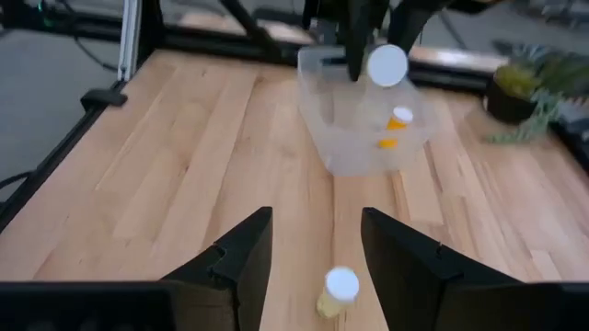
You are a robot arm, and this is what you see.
Ignoring sideways offset, the white-capped bottle at x=340, y=290 is ahead of the fingertips along the gripper's axis by nine centimetres.
Relative to the gripper, the bin at x=369, y=138 is on the right.
Relative to the end effector, the white-capped bottle at x=340, y=290 falls on the right.
In the eye-in-hand camera, the up/down gap between the gripper's aim and the white-capped bottle at x=340, y=290 is eleven centimetres down.
For the fingertips to be even with the bin at x=369, y=138, the arm must advance twenty-three centimetres.
